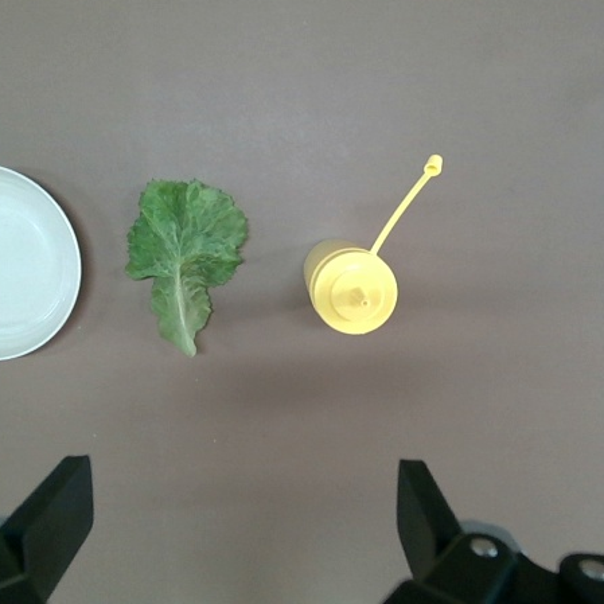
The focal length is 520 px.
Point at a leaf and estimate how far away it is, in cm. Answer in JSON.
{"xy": [190, 230], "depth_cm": 52.2}
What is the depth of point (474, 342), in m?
0.55
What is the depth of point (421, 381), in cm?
55.9
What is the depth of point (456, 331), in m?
0.55
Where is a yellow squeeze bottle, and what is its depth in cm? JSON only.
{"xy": [351, 284], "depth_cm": 37.1}
